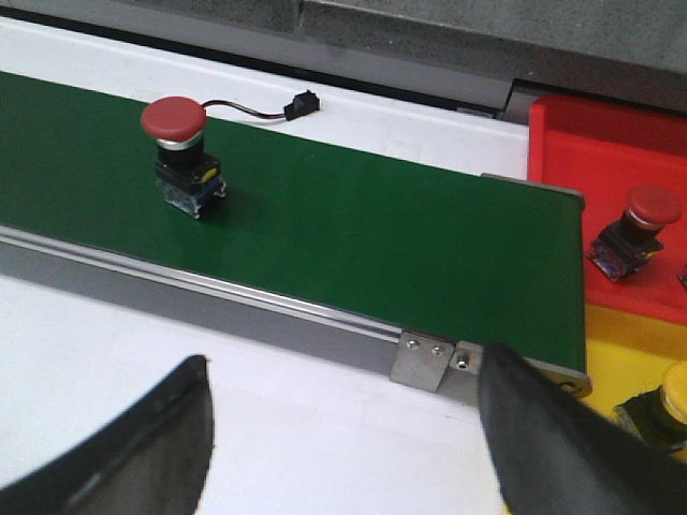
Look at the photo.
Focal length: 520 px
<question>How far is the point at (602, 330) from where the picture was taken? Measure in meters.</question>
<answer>0.391 m</answer>
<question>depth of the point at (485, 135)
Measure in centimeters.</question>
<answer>53.7 cm</answer>
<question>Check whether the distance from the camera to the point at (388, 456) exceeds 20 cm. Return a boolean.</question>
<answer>true</answer>
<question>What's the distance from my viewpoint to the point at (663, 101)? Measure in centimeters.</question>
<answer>48.4 cm</answer>
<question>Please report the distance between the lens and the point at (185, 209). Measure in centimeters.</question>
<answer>37.0 cm</answer>
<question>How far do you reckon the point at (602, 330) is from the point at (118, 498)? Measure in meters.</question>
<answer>0.382 m</answer>
